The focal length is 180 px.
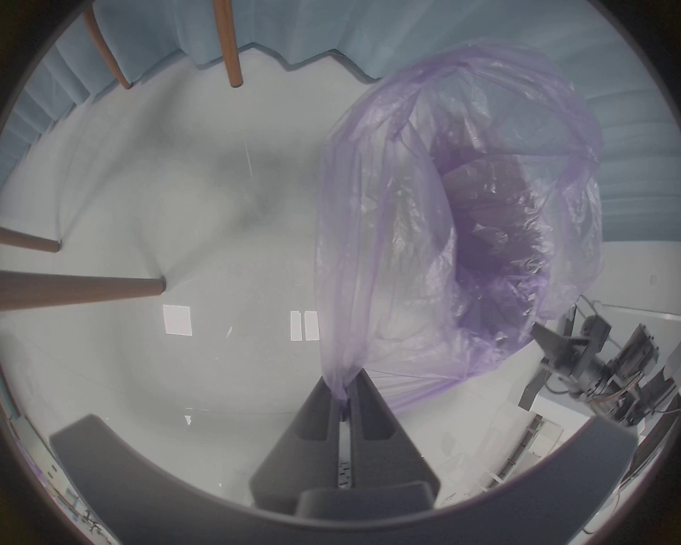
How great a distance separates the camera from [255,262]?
26.9 cm

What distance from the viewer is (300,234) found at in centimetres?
29.4

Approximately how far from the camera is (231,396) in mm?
235

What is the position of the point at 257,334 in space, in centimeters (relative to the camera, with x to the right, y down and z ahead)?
(-12.6, 9.3, 25.9)

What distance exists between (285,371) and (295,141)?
39.6 cm

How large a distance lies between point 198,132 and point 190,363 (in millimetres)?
391

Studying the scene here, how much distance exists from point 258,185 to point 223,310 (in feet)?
0.672

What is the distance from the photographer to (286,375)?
266 millimetres

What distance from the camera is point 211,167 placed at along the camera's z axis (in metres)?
0.243

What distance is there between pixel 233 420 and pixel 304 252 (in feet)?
1.028

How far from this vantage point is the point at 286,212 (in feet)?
0.941

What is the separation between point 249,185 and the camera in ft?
0.875

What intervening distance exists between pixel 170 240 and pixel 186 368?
0.663 feet

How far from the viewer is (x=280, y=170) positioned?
0.281 metres

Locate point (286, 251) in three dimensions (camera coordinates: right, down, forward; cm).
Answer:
(-8.6, -3.4, 28.6)

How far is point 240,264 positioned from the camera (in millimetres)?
261

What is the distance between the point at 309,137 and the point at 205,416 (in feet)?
1.732

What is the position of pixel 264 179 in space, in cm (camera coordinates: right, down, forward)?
(-12.6, -15.7, 27.4)
